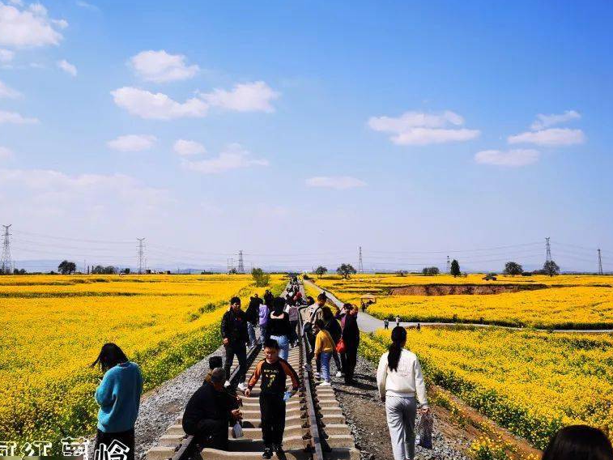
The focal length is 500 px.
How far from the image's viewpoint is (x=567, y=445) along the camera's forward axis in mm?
2501

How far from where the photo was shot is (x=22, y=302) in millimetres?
37820

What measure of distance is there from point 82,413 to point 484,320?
28.6 m

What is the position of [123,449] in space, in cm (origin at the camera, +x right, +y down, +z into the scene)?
(-212, 252, 584)

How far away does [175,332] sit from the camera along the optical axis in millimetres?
22416

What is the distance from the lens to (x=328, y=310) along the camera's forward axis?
1224cm

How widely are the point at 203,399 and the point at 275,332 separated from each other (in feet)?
12.8

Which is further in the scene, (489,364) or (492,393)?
(489,364)

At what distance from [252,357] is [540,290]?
4953 centimetres

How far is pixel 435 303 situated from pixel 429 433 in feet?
124

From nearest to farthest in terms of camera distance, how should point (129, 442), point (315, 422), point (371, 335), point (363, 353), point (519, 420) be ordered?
point (129, 442) < point (315, 422) < point (519, 420) < point (363, 353) < point (371, 335)

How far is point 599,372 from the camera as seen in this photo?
61.9ft

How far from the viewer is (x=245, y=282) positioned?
78.7 meters

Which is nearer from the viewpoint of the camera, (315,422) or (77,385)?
(315,422)

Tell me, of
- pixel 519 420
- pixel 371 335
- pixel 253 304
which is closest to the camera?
pixel 519 420

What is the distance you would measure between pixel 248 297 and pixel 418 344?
2224 cm

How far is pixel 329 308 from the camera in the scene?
1250 centimetres

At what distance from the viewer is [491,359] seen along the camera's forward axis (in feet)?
64.3

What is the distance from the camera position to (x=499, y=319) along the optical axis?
3370 cm

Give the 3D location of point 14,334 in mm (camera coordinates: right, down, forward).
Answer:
(-13384, 4806, 22535)

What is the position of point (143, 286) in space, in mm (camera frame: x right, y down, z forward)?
(-19077, 6584, 58126)

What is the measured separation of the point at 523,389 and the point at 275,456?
9.50m
